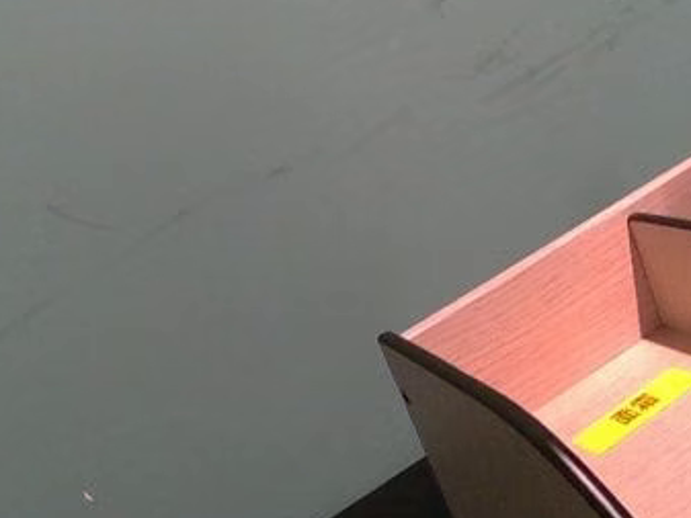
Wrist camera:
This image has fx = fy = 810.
- point x=117, y=66 vs point x=552, y=144 farther: point x=552, y=144
- distance to point x=363, y=443 minus distance to point x=27, y=78: 5 inches
- distance from point x=556, y=199 to point x=216, y=293: 8 inches
- depth reading for point x=556, y=199: 18 inches
- camera-to-point x=267, y=332 distance: 16 inches
- point x=216, y=293 range from camera: 15 inches
